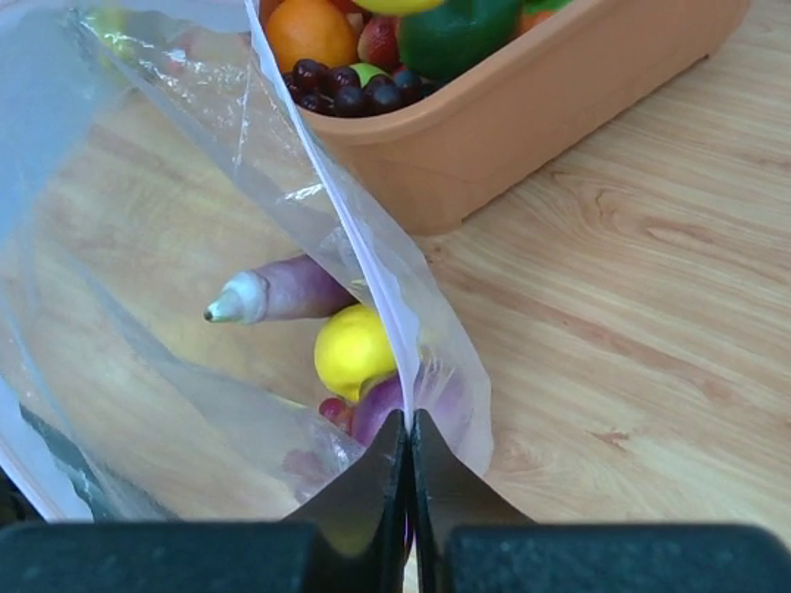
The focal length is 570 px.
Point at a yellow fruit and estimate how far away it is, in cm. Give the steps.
Location: (353, 353)
Edge pixels: (328, 322), (374, 379)
Size in pixels = sqrt((374 - 328)^2 + (379 - 322)^2) = 73 px
True size ≈ 5.0 cm
Depth = focal length * true size / size in pixels = 570 * 5.0 / 73 = 39.0 cm
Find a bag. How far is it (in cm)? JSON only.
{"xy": [137, 158], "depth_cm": 55.8}
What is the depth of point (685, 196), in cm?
42.3
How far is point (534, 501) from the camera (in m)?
0.385
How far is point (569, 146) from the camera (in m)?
0.456
